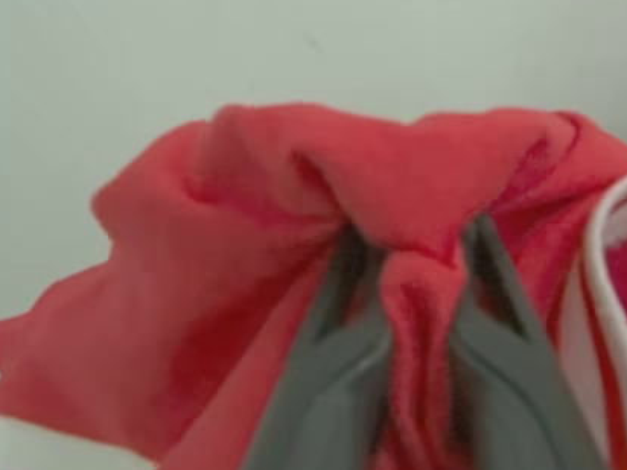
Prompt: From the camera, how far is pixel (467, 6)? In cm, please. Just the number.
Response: 81.4

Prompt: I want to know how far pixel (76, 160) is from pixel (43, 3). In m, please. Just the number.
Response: 0.136

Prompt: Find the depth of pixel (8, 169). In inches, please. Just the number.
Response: 24.4

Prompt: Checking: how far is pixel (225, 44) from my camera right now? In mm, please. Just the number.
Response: 673

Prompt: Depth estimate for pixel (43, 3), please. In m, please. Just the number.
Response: 0.573

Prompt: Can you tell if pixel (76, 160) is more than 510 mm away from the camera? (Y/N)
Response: Y

